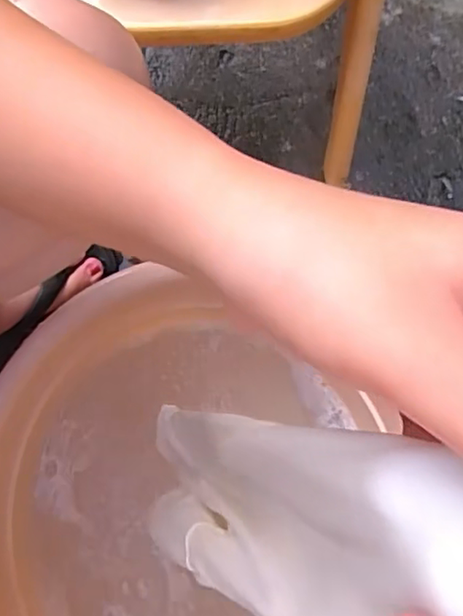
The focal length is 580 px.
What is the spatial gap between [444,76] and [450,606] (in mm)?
700

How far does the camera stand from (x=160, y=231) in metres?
0.178

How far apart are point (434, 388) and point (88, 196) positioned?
11.2 cm

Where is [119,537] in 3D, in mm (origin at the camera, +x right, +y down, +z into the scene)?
(-115, 216, 626)

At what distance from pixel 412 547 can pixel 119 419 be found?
0.491m

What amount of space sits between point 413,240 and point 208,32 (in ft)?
1.177

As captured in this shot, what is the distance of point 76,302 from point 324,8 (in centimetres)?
33.9

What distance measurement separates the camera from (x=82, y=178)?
0.180 metres

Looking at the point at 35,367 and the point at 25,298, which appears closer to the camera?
the point at 35,367

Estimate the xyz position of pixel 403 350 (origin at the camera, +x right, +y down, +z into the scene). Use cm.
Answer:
(3.7, 0.8, 14.2)

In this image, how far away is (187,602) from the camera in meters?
0.652

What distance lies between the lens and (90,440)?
629 millimetres

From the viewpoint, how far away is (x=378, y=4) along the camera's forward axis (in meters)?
0.492

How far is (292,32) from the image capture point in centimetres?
45.2

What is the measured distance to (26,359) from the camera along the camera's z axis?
532 mm

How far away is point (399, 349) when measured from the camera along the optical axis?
14.2cm

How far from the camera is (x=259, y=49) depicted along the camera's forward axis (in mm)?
743

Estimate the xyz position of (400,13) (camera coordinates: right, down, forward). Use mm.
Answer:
(227, -394, 745)
